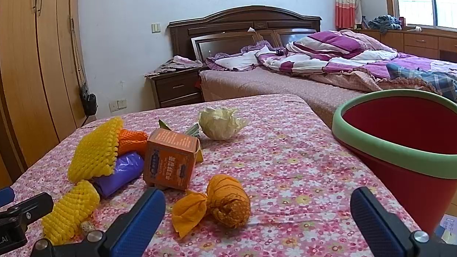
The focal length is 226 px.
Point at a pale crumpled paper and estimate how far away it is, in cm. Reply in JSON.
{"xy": [219, 123], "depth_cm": 31.1}
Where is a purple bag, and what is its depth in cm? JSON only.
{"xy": [120, 172], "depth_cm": 21.9}
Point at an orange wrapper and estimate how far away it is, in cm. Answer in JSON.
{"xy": [219, 203], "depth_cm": 16.3}
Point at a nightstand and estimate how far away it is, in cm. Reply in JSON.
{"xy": [175, 86], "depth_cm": 182.5}
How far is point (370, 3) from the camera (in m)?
2.897
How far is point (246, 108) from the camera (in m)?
0.460
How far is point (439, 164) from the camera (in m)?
0.172
